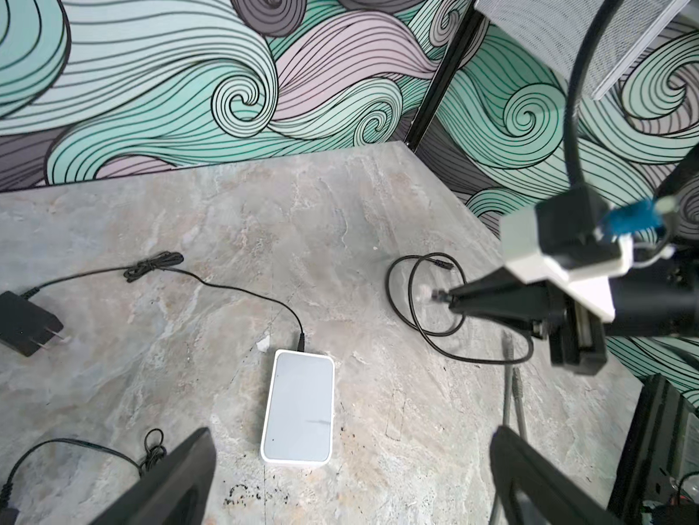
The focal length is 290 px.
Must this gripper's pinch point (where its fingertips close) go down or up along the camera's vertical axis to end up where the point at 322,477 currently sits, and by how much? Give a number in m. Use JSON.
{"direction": "down", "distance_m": 0.152}

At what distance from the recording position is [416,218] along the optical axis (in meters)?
0.61

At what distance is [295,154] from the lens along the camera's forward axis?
600 millimetres

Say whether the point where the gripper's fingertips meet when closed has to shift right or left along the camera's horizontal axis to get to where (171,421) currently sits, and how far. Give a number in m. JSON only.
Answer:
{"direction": "left", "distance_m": 0.173}

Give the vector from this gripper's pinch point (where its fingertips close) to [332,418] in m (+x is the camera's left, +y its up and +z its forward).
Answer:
(0.018, -0.102, 0.218)

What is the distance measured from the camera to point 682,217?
1.626 ft

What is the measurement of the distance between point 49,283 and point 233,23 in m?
0.38

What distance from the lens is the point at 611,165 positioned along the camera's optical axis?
0.55m

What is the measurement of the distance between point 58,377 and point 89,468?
8.6cm

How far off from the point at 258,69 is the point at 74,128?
0.860 ft

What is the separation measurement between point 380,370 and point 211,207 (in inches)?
13.23

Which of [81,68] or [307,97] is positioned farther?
[307,97]

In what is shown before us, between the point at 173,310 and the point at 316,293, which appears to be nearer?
the point at 173,310

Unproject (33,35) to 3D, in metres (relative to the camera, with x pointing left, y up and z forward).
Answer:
(0.332, 0.223, 0.318)

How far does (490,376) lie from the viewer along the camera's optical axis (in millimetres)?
435

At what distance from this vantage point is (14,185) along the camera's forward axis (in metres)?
0.39

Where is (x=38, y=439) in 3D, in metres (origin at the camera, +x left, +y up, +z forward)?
(0.263, -0.139, 0.247)

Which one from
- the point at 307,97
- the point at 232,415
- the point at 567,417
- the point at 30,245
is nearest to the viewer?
the point at 232,415

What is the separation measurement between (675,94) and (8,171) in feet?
3.15

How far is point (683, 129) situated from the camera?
1.545 feet

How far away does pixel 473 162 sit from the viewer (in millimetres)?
738

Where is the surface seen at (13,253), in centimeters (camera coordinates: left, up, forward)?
(36.9, 0.9, 32.7)

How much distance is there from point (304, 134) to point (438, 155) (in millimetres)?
384

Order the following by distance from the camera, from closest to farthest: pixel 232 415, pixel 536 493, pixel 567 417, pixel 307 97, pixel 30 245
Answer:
1. pixel 536 493
2. pixel 232 415
3. pixel 30 245
4. pixel 567 417
5. pixel 307 97

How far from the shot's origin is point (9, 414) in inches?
9.88

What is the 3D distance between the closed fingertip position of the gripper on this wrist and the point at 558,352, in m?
0.21

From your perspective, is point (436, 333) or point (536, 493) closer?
point (536, 493)
